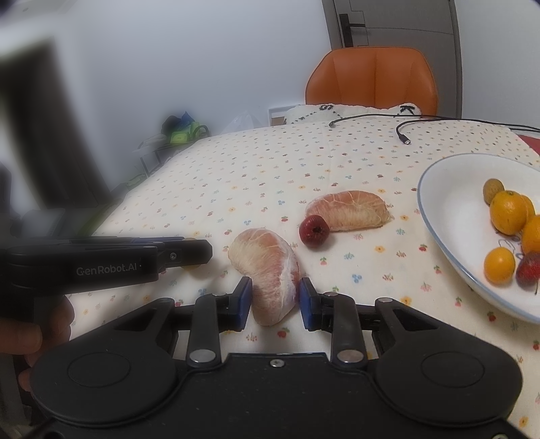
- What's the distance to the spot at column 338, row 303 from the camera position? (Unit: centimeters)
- Roughly 9.1 cm
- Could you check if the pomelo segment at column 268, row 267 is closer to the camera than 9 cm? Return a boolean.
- False
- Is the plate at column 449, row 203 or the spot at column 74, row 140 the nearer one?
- The plate at column 449, row 203
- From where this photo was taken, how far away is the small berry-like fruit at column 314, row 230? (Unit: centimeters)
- Roughly 19.8 cm
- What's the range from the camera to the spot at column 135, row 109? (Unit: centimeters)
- Roughly 183.8 cm
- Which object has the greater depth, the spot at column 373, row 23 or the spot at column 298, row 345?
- The spot at column 373, row 23
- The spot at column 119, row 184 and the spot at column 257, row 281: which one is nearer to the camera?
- The spot at column 257, row 281
